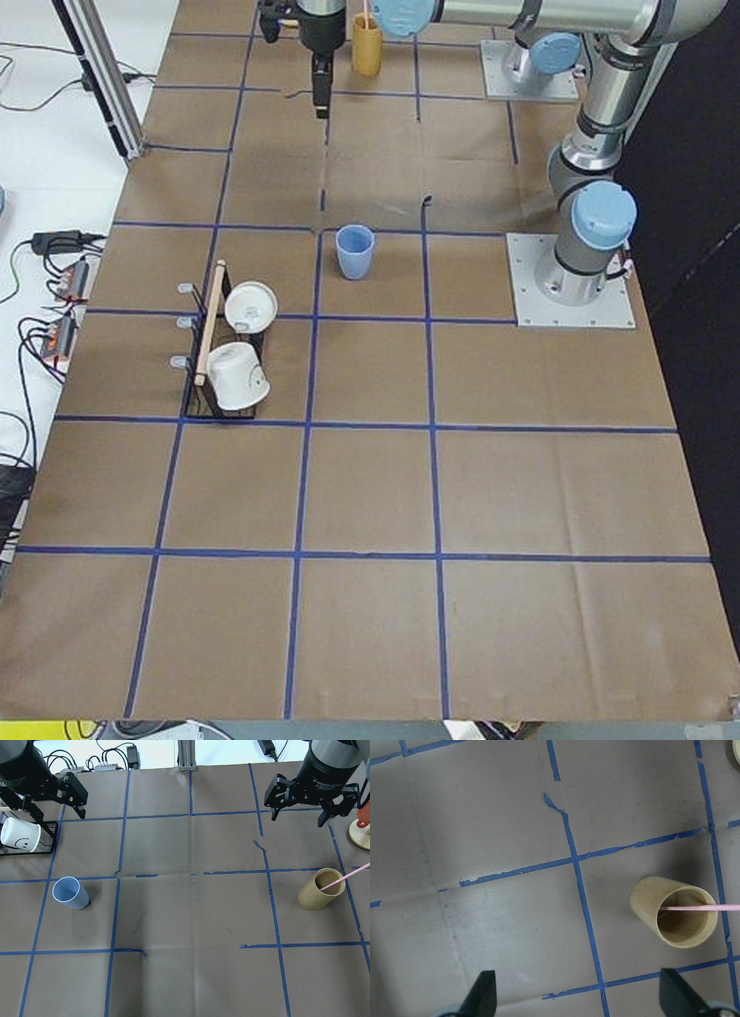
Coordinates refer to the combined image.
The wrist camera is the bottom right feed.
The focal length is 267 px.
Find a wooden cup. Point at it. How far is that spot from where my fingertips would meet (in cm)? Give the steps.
Where the fingertips would meet: pixel (576, 976), depth ~ 16.0 cm
Wooden cup: pixel (673, 919), depth ~ 43.5 cm
Forward = object depth - fingertip depth = 43.5 - 16.0 = 27.5 cm
Right of the fingertips ~ 17.7 cm
Down from the fingertips ~ 0.9 cm
Total distance = sqrt(forward**2 + right**2 + down**2) = sqrt(27.5**2 + 17.7**2 + 0.9**2) = 32.7 cm
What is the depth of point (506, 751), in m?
0.445
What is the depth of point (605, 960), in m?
0.486
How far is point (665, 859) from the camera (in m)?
0.462
